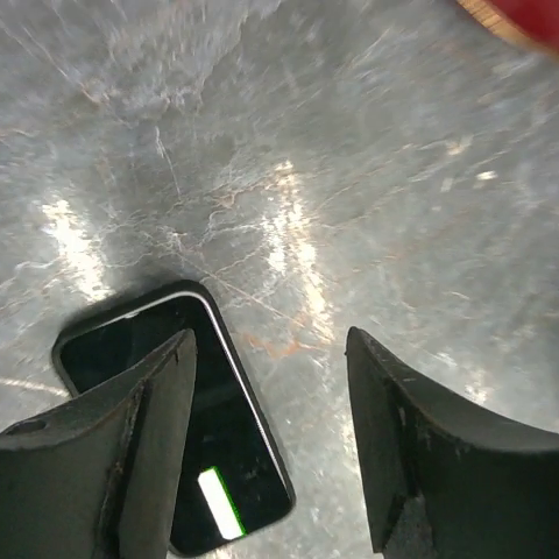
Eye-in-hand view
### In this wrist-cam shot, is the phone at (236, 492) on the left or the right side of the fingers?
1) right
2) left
2)

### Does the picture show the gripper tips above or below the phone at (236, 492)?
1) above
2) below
1)

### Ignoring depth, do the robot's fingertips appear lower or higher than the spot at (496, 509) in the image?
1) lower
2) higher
2)

